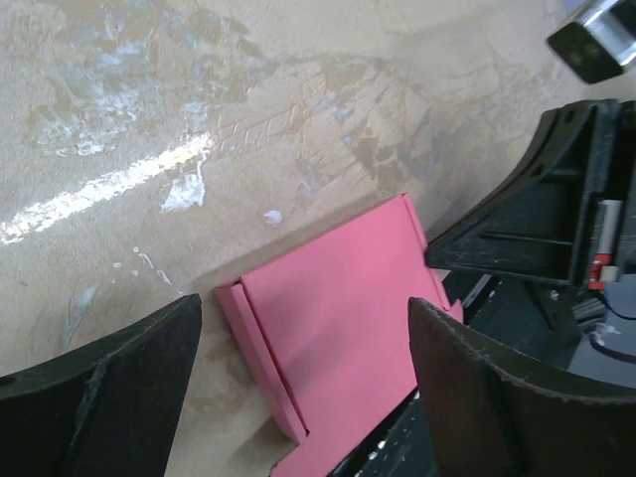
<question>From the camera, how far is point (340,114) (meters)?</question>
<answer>0.248 m</answer>
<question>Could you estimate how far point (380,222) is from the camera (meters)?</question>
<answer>0.223 m</answer>
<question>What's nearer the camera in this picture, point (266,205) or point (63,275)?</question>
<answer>Point (63,275)</answer>
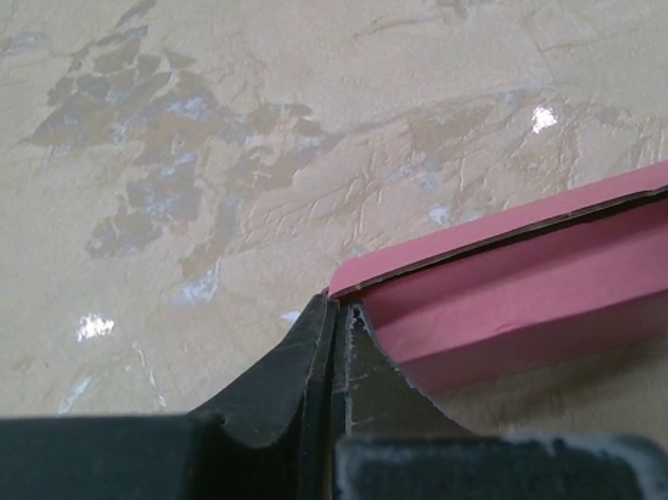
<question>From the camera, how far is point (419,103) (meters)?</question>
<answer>0.264 m</answer>
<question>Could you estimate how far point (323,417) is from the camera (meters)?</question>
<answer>0.083 m</answer>
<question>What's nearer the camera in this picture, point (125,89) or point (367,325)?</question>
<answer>Point (367,325)</answer>
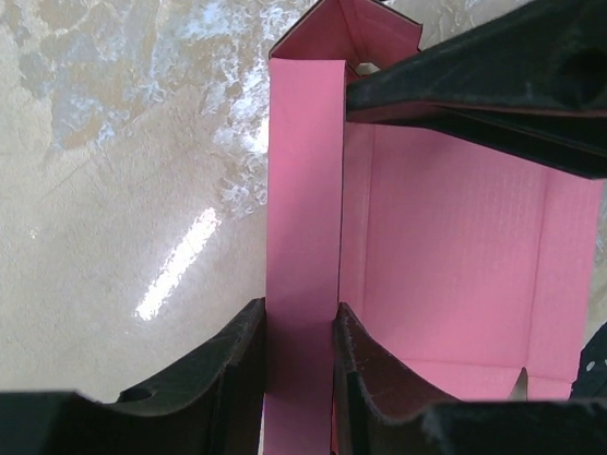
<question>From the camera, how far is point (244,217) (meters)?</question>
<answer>0.204 m</answer>
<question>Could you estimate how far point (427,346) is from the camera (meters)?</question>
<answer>0.199 m</answer>
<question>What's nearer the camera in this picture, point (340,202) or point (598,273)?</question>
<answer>Point (340,202)</answer>
